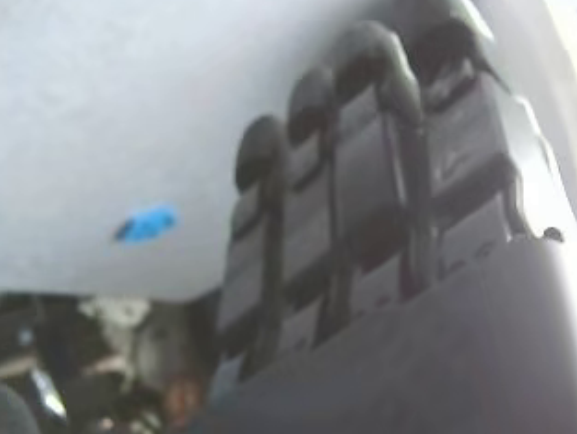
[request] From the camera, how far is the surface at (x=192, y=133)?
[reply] approximately 401 millimetres
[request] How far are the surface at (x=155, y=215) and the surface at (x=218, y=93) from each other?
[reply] approximately 164 millimetres
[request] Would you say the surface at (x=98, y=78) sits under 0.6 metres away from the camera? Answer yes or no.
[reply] yes
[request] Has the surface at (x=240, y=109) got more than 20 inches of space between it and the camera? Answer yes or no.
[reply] no
